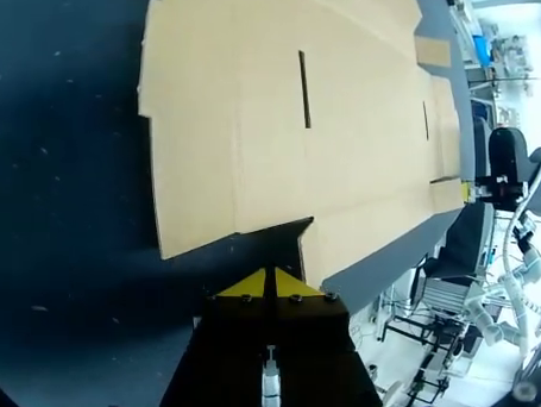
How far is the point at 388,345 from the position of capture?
2133 millimetres

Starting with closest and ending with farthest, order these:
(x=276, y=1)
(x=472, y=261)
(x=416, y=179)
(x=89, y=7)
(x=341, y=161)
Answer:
(x=89, y=7) → (x=276, y=1) → (x=341, y=161) → (x=416, y=179) → (x=472, y=261)

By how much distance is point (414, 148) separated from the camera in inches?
8.48

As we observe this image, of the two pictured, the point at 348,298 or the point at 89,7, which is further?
the point at 348,298

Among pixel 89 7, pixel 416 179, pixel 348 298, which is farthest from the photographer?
pixel 416 179

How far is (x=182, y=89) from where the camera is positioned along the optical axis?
8.5 centimetres

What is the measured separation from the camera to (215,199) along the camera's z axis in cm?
10.0

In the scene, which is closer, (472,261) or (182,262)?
(182,262)

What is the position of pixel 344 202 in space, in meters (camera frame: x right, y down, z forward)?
(0.046, 0.000, 0.152)

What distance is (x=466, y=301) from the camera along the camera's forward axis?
4.195 ft

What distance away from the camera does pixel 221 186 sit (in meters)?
0.102

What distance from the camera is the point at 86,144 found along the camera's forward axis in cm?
6.9

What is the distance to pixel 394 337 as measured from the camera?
217.1cm

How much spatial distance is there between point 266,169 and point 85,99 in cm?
8.4

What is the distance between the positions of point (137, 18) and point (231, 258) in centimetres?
11.2

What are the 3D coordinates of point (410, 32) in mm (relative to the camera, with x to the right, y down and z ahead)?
(171, -201, 214)

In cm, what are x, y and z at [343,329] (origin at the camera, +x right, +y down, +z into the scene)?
(2.3, 4.1, 7.1)

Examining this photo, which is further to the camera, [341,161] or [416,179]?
[416,179]

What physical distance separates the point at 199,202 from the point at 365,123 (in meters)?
0.127

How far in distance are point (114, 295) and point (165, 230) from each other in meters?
0.035

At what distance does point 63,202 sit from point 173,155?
46mm

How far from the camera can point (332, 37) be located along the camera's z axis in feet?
0.442

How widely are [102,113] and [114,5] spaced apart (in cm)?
4.8
